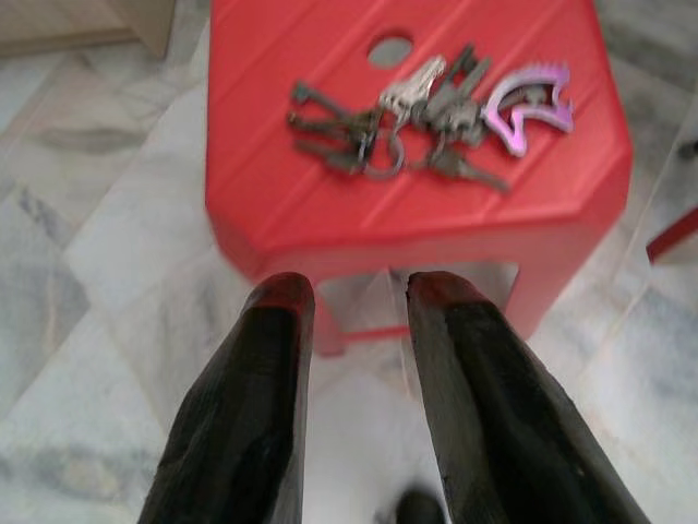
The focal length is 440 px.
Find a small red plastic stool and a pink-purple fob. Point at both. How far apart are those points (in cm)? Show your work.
Small red plastic stool: pixel (328, 224), depth: about 28.1 cm
Pink-purple fob: pixel (517, 132), depth: about 26.8 cm
Offset in the image plane: about 12.9 cm
Depth offset = 28.1 - 26.8 = 1.3 cm
Total distance = sqrt(offset in the image plane^2 + depth offset^2) = sqrt(12.9^2 + 1.3^2) = 13.0 cm
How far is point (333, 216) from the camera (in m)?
0.281
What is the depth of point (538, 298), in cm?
42.2
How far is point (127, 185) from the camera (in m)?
0.853
